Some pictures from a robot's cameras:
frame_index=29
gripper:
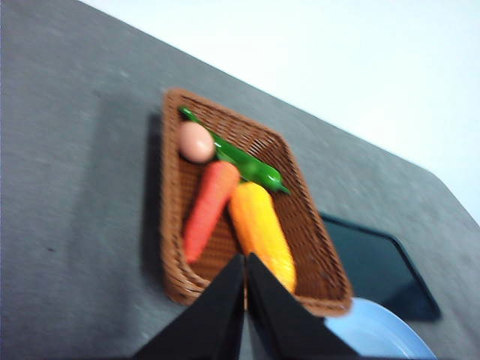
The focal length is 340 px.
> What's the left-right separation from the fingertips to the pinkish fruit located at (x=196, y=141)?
6.2 centimeters left
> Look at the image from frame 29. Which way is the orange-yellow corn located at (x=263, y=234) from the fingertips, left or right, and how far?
1.7 centimeters right
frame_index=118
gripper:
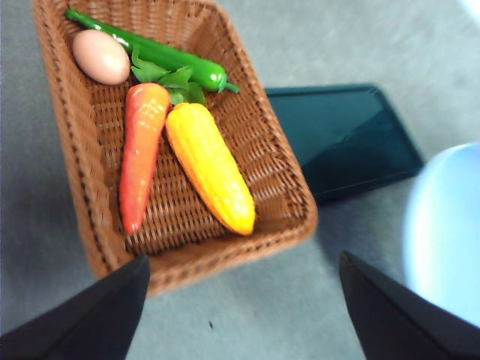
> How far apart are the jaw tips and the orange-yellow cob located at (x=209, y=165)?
19.2 centimeters
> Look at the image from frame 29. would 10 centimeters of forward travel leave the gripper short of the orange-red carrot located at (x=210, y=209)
Yes
